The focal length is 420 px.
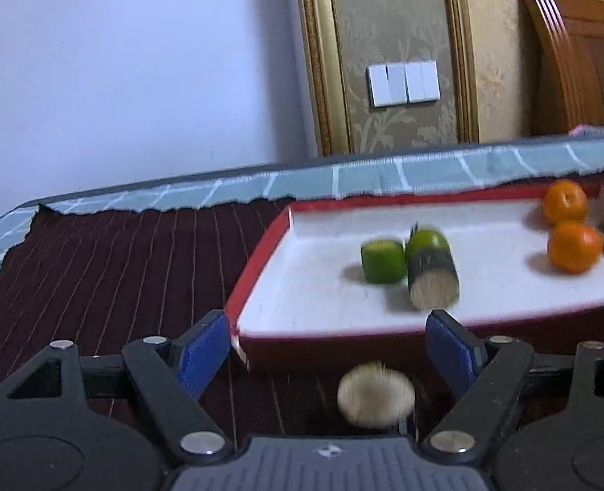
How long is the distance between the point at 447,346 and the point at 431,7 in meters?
0.964

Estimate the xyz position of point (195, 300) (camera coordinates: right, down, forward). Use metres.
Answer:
(-0.085, 0.044, 0.331)

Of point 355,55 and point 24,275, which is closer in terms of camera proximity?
point 24,275

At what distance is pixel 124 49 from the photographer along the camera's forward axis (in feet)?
2.723

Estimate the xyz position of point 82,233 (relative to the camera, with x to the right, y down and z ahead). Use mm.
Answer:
(-289, -11, 509)

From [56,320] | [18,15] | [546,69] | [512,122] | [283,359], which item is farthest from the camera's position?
[512,122]

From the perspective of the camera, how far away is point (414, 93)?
35.48 inches

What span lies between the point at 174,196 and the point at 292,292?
368 mm

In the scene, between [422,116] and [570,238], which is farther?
[422,116]

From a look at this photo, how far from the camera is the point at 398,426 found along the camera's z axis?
0.164 meters

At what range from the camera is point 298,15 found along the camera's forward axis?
81.4 cm

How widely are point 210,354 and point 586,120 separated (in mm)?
1195

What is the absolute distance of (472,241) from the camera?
34.4cm

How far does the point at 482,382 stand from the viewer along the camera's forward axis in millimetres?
79

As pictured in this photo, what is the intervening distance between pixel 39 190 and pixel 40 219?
423mm

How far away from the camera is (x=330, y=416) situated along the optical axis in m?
0.205

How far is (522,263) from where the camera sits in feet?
0.981

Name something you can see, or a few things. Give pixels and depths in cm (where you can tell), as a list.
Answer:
- blue checked cloth (390,178): 54.5 cm
- white floor (504,309)
- pale fuzzy fruit (376,396): 17.7 cm
